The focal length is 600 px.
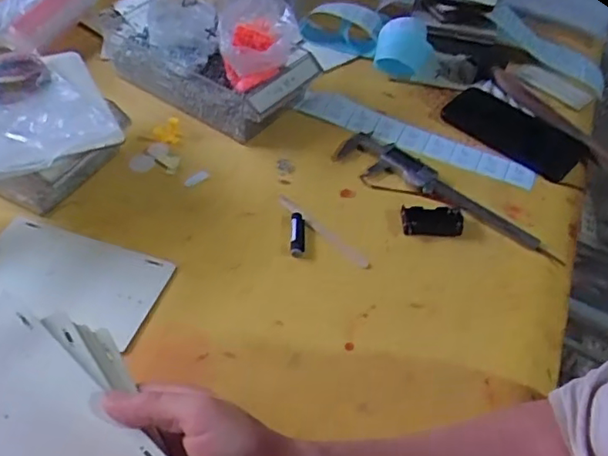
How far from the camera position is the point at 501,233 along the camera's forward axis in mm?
614

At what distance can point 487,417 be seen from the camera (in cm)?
41.2

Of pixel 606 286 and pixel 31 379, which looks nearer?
pixel 31 379

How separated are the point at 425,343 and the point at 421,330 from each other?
0.014 m

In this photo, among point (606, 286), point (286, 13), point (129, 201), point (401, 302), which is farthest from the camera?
point (606, 286)

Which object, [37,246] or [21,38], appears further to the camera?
[21,38]

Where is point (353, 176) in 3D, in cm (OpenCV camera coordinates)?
(5.5, -5.7, 66.1)

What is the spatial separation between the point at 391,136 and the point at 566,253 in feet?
0.767

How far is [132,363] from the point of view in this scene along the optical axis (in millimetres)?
487

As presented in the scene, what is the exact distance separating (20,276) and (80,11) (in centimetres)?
49.5

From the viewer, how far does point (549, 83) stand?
2.624ft

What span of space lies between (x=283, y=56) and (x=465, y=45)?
271mm

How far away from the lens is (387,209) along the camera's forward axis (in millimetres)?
630

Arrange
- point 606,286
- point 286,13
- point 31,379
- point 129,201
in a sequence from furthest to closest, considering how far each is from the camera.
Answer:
point 606,286 > point 286,13 > point 129,201 > point 31,379

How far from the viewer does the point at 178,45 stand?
0.683m

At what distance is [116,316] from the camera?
0.513 m

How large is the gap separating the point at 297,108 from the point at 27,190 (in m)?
0.322

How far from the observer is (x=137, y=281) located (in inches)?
21.16

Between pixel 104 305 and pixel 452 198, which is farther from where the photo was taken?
pixel 452 198

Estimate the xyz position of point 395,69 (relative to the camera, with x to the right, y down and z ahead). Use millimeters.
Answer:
(121, -209, 790)

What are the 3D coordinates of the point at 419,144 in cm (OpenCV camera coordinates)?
(13.5, -9.8, 70.0)

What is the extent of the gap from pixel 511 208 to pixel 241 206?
28.9 cm

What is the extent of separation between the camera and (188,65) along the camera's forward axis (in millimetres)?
692
